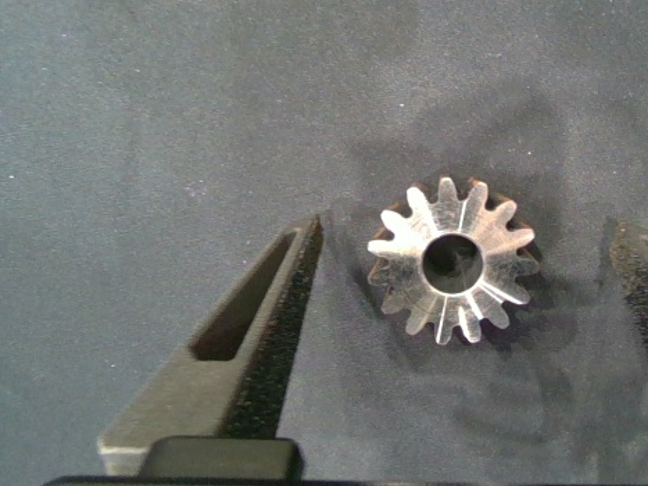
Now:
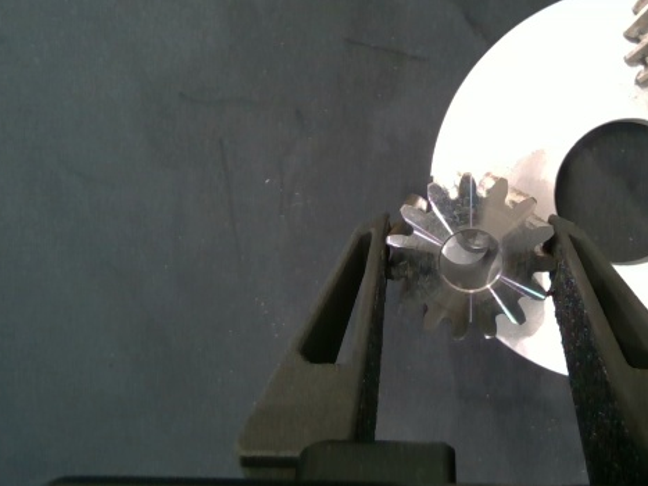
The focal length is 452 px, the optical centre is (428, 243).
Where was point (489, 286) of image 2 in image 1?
moved
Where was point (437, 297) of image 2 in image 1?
moved
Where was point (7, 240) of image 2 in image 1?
out of view
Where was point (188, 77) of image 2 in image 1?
out of view
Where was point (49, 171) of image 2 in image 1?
out of view
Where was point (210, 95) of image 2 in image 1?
out of view
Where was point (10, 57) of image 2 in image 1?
out of view
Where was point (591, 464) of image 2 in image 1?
on the gripper
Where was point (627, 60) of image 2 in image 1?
out of view
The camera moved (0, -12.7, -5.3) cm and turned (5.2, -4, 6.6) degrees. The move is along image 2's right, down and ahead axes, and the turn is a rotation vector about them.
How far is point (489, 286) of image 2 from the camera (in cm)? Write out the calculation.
Same point in image 1: it moved, so can't triangulate
Depth ≈ 11.6 cm
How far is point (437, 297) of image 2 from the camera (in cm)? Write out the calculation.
Same point in image 1: it moved, so can't triangulate
Depth ≈ 11.8 cm
